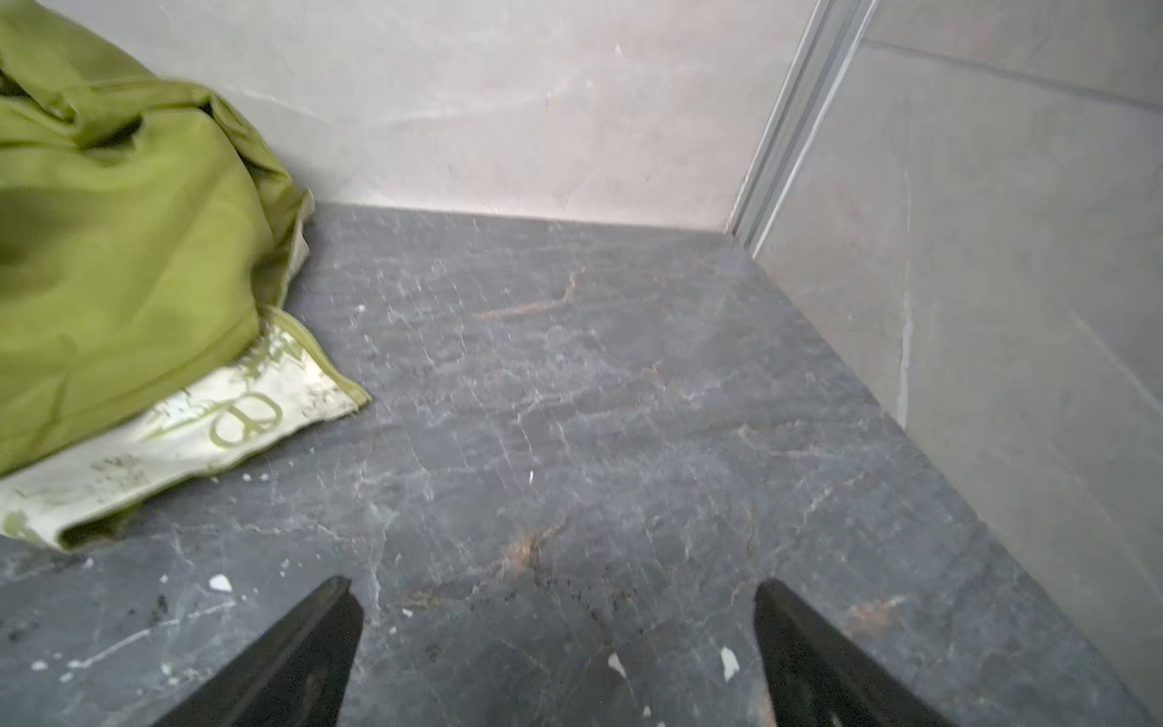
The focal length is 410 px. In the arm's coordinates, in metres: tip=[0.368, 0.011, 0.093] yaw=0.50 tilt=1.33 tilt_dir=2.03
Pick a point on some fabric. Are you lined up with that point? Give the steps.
Fabric: pixel (155, 208)
Where the gripper would land if lowered vertically: (522, 698)
Offset right in the picture ≈ -0.226 m
Offset up in the picture ≈ 0.196 m
Picture right, in the arm's axes = (cos(yaw), sin(yaw)) = (cos(0.50), sin(0.50)) = (0.878, 0.479)
Picture up, in the arm's axes = (-sin(yaw), cos(yaw)) = (-0.479, 0.878)
Move = offset right × picture right + offset up × picture up = -0.226 × (0.878, 0.479) + 0.196 × (-0.479, 0.878) = (-0.292, 0.064) m
Target = tip + move = (0.368, 0.011) + (-0.292, 0.064) = (0.076, 0.075) m
Distance to move = √((-0.292)² + 0.064²) = 0.299 m
Lined up (within 0.02 m)? 0.299 ≥ 0.02, so no
